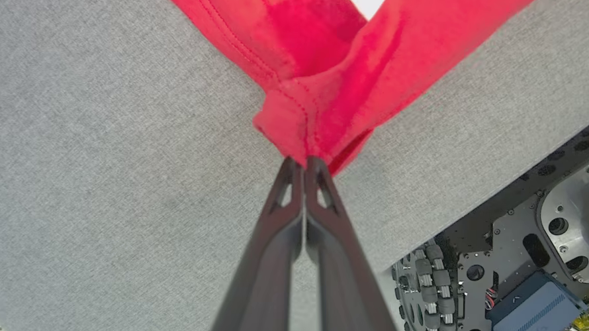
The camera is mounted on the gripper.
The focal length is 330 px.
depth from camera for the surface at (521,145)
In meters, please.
About 0.218 m from the camera.
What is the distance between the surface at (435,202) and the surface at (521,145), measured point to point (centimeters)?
Around 7.0 cm.
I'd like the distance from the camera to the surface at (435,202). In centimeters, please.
It's about 22.4 cm away.
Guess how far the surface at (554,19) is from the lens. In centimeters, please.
The depth is 18.4 cm.
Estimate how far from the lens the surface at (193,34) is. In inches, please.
Close to 6.8 in.
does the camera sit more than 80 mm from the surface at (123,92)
yes
